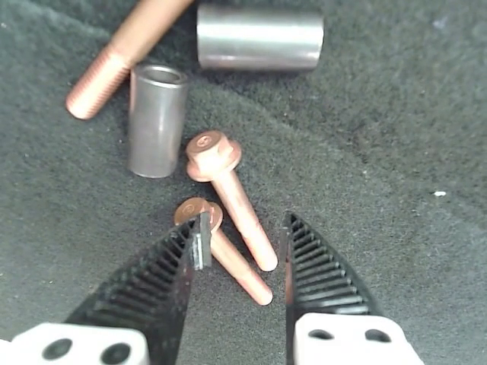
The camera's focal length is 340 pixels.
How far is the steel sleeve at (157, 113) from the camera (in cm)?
12.0
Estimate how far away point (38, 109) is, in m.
0.129
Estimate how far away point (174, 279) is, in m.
0.100
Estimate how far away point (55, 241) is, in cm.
16.6
